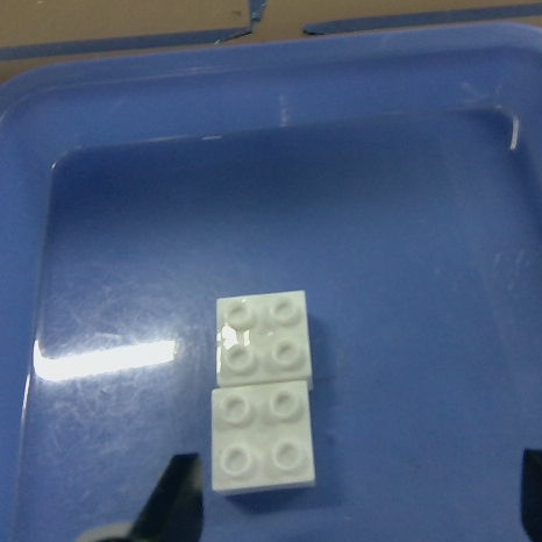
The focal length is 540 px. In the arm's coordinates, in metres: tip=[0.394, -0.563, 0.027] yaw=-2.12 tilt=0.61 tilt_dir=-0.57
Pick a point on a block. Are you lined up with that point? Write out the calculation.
Block: at (263, 450)
Spot straight below the gripper: (354, 483)
Gap right in the image ≈ -0.030 m
Gap up in the image ≈ 0.007 m
Image right, in the arm's axes = (cos(yaw), sin(yaw)) = (cos(-2.12), sin(-2.12)) = (-0.522, -0.853)
Image up, in the arm's axes = (-sin(yaw), cos(yaw)) = (0.853, -0.522)
Move = gap right * image right + gap up * image up = -0.030 * (-0.522, -0.853) + 0.007 * (0.853, -0.522) = (0.022, 0.022) m
New position = tip + move = (0.394, -0.563) + (0.022, 0.022) = (0.416, -0.541) m
Length of the move = sqrt(0.022^2 + 0.022^2) = 0.031 m
Lined up (within 0.02 m)? 0.031 >= 0.02, so no
